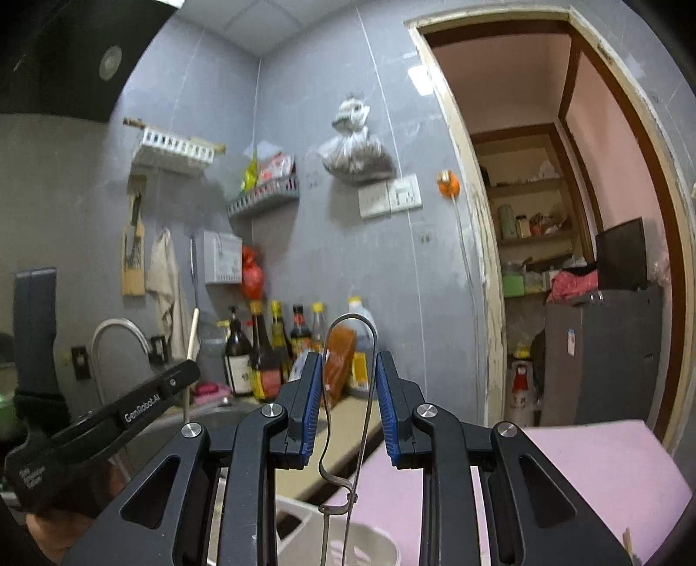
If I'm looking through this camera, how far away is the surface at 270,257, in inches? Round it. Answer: ~35 inches
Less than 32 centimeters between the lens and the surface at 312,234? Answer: no
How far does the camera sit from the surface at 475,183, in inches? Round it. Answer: ~23 inches
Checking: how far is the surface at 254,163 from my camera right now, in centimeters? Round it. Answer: ~84 centimeters
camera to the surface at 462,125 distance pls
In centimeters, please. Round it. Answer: ~57 centimeters
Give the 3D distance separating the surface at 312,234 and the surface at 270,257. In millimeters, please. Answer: ~196 millimeters
